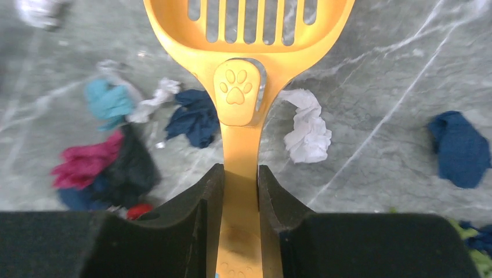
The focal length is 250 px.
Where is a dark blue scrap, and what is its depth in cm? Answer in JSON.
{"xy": [462, 150], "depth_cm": 18.2}
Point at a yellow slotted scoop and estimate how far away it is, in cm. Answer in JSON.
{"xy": [228, 75], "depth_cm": 10.7}
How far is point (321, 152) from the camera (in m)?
0.20
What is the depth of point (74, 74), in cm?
23.0
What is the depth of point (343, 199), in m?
0.22
